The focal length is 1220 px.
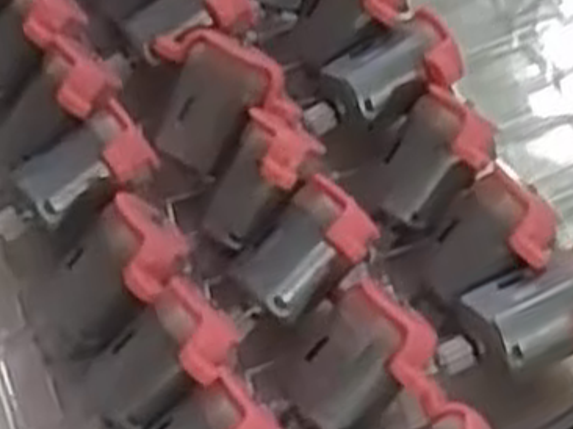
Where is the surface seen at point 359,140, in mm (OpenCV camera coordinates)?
(16, -16, 267)

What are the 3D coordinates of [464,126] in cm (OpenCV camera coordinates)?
(3.5, -1.8, 24.6)

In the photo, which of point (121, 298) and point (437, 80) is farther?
point (437, 80)

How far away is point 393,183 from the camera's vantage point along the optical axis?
25.7cm

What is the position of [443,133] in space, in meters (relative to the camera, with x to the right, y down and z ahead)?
(0.032, -0.016, 0.248)

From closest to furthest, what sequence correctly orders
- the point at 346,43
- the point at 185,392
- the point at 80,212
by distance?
1. the point at 185,392
2. the point at 80,212
3. the point at 346,43

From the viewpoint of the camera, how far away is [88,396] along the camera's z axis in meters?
0.229

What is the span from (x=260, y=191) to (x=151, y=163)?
2.5 centimetres

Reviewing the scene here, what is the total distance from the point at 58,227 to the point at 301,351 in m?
0.057

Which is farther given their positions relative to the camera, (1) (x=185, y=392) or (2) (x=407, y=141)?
(2) (x=407, y=141)

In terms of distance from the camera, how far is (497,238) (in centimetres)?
23.7

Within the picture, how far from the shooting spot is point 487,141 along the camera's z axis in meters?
0.250

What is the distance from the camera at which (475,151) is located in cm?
24.7

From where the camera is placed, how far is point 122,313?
0.765ft

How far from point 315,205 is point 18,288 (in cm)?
6.5

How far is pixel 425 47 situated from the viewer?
0.264 m

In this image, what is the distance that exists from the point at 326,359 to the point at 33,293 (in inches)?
2.50

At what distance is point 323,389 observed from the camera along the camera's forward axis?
227 mm

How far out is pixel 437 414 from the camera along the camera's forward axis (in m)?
0.218

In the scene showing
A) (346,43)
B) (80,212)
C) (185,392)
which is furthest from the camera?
(346,43)

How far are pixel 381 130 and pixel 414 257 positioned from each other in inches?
1.19

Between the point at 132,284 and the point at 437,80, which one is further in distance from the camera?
the point at 437,80

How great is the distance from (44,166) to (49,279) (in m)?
0.023
